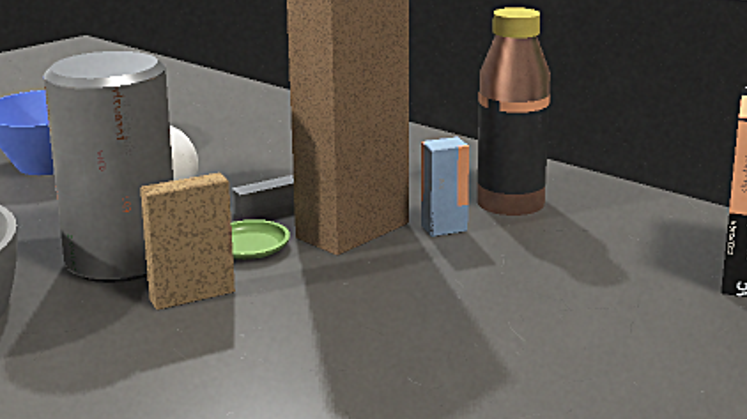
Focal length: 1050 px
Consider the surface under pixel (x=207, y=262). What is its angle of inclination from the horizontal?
90 deg
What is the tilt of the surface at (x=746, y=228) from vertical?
0 deg
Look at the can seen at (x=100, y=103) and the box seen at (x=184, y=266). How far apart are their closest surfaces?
1 in
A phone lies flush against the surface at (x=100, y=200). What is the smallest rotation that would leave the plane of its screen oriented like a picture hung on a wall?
0 deg
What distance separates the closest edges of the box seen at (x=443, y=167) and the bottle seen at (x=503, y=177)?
1 in
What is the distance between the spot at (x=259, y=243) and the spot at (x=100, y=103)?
6 in
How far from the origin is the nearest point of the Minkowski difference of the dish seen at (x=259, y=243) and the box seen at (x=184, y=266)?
1 in
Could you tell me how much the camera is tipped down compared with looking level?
23 deg
